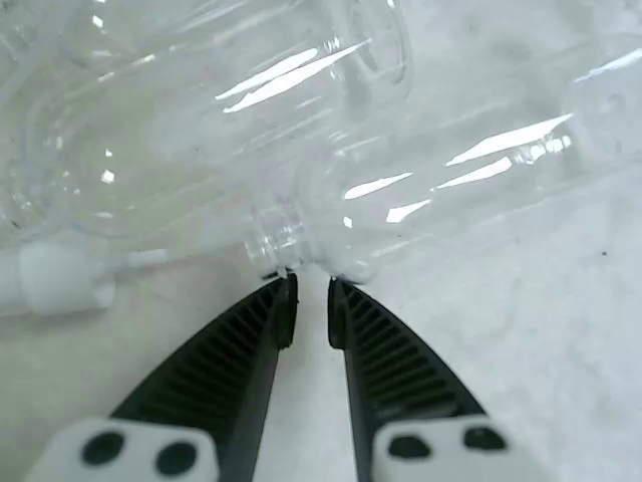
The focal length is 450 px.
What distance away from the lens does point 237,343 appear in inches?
4.21

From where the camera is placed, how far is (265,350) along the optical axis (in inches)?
4.23

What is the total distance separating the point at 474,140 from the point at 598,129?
42 mm

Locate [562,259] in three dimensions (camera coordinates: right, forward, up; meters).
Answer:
(0.076, 0.148, -0.006)

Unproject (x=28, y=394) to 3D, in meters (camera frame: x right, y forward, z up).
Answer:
(-0.090, 0.135, -0.046)

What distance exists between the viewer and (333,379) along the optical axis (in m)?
0.143

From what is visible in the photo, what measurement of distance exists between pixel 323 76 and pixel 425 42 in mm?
37

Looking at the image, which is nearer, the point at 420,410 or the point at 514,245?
the point at 420,410

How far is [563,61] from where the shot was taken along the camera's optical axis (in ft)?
0.508

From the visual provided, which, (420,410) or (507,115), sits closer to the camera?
(420,410)

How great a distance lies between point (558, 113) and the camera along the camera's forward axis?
0.153 m

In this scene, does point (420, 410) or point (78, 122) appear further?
point (78, 122)

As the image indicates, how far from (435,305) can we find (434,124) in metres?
0.060

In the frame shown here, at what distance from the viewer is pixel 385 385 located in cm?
9.2

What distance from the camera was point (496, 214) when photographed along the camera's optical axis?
14.9cm

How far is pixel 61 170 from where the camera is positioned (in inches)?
5.59

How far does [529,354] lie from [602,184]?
0.062 metres

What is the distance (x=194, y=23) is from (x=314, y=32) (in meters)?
0.039

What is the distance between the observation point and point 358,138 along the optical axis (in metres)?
0.148

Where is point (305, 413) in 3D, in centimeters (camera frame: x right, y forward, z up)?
(-0.8, 14.1, -5.3)

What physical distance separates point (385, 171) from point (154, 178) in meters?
0.074
